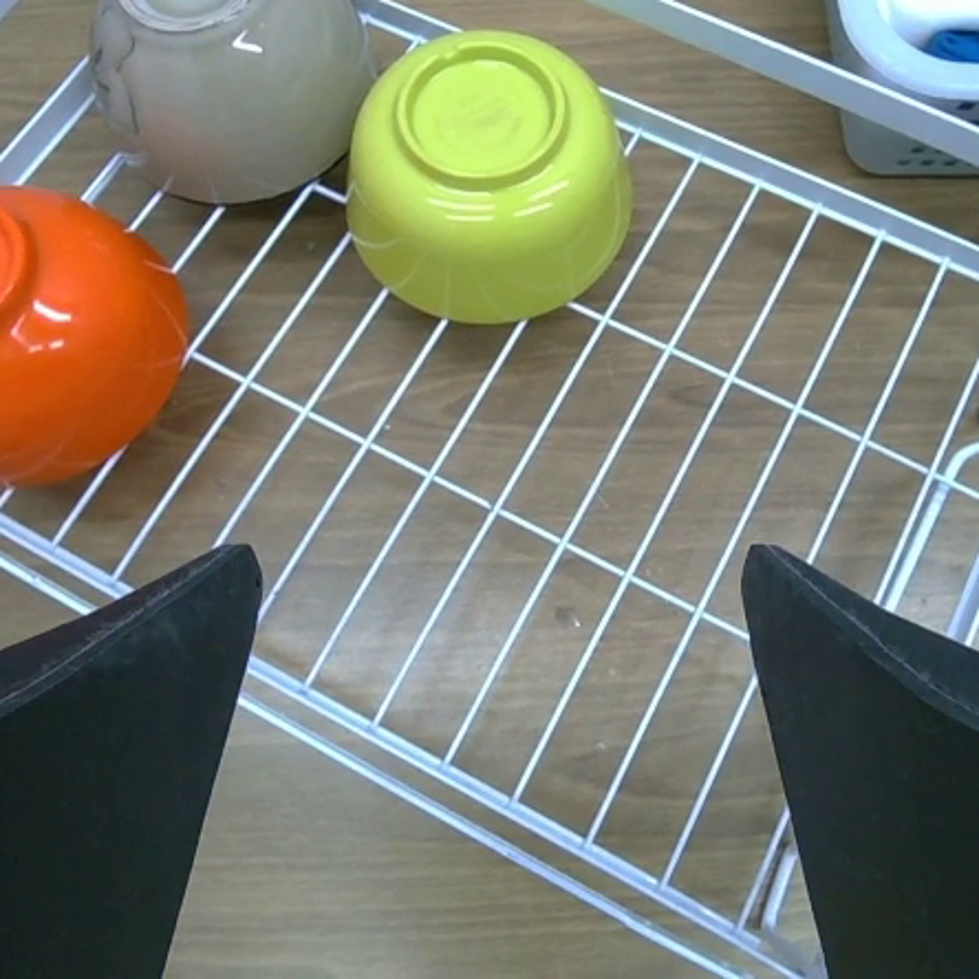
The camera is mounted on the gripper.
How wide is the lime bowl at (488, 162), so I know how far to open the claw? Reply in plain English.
It measures about 102 millimeters.
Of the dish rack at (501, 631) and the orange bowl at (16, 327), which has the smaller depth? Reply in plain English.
The orange bowl sits closer.
